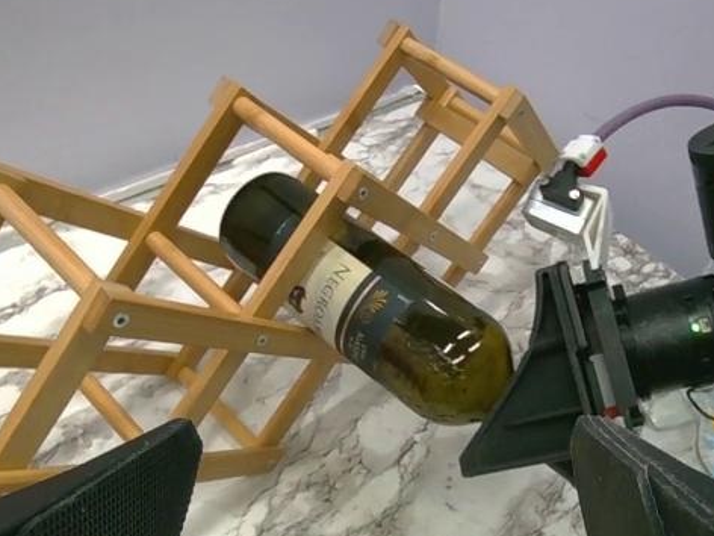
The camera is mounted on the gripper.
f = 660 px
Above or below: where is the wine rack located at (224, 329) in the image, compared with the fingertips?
above

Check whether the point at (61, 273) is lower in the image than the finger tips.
no

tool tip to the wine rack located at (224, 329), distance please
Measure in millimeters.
237 mm

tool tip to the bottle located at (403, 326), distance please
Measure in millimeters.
222 mm

